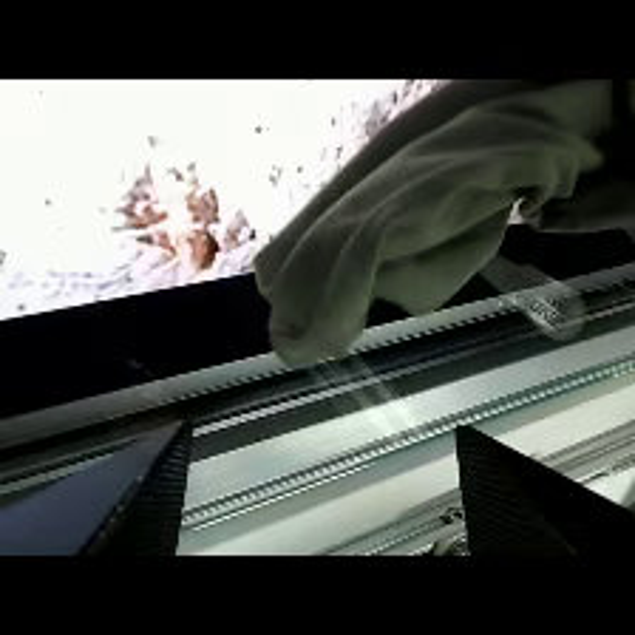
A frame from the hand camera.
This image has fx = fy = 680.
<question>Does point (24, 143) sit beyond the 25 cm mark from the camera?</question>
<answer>no</answer>
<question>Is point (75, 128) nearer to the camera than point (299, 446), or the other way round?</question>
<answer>point (75, 128)</answer>
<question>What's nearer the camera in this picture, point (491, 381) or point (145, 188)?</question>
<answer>point (145, 188)</answer>
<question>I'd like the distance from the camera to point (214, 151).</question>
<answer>20.5 cm</answer>
